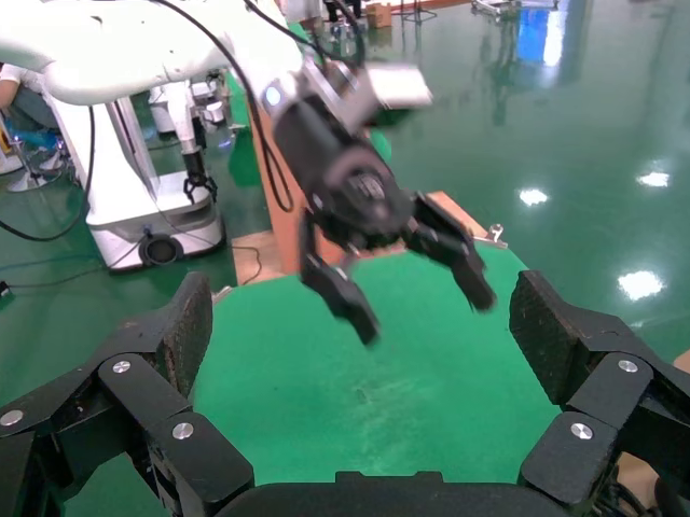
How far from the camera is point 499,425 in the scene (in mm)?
592

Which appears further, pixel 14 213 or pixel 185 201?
pixel 14 213

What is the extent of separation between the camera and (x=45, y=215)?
2.90 meters

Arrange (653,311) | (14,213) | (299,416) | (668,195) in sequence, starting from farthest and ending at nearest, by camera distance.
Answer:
(14,213)
(668,195)
(653,311)
(299,416)

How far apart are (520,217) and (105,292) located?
6.308ft

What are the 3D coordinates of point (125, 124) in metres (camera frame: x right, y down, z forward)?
(-0.935, -0.571, 1.978)

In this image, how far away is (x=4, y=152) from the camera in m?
3.77

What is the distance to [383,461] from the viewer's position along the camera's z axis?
0.56m

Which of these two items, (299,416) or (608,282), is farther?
(608,282)

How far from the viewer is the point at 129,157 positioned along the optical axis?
2.03 m

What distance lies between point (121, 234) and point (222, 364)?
1664mm

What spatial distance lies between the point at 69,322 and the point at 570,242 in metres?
2.13

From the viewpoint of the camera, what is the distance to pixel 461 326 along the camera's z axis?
74.0cm

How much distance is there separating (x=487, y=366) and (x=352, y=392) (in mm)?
197

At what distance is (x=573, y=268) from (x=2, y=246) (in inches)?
114.20

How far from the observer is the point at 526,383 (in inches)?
25.19

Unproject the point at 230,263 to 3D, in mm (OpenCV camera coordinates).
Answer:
(-536, 23, 2181)

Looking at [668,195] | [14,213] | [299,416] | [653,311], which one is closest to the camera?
[299,416]

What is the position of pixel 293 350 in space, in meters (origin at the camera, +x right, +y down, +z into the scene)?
(-0.080, 0.143, 0.728)

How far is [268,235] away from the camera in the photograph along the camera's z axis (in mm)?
2218

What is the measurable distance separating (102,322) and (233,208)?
0.86 metres

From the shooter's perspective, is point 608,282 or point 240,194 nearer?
point 608,282

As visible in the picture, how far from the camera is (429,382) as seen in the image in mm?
655
